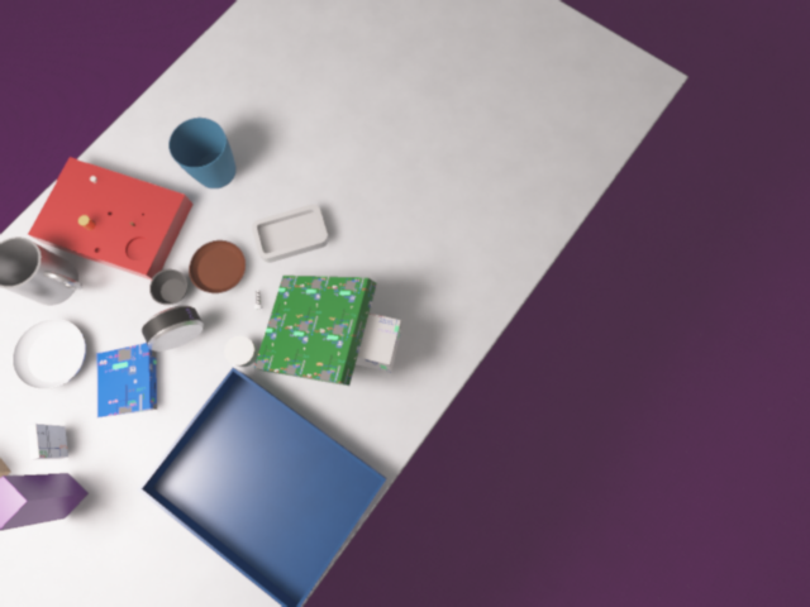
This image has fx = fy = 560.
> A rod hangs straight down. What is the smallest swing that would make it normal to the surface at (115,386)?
16°.
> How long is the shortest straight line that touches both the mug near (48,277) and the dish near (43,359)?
3.0 centimetres.
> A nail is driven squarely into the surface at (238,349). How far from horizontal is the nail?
90°.
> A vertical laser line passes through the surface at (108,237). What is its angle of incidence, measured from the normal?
0°.
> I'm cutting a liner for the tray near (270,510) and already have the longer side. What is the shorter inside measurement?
20.5 centimetres.
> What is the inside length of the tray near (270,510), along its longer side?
27.4 centimetres.
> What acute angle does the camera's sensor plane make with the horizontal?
15°.
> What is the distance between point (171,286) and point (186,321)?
11.8 centimetres.
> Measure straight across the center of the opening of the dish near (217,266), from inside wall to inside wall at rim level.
8.9 centimetres.
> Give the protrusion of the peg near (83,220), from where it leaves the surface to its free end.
2.1 centimetres.
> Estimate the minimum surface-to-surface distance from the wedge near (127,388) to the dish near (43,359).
1.7 centimetres.
